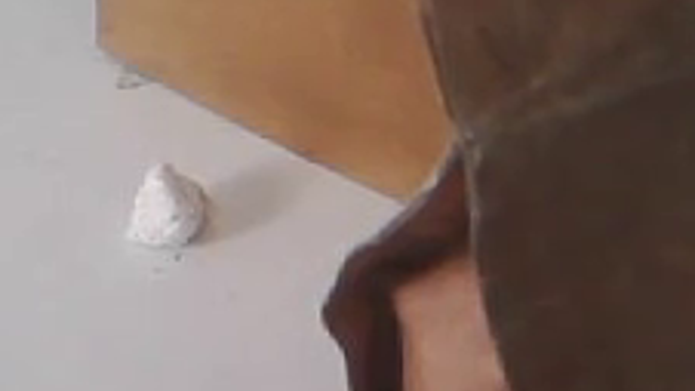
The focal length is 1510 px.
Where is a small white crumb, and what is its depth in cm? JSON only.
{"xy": [170, 210], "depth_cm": 35.0}
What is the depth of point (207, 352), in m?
0.329
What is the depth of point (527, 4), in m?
0.135
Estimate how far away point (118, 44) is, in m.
0.407
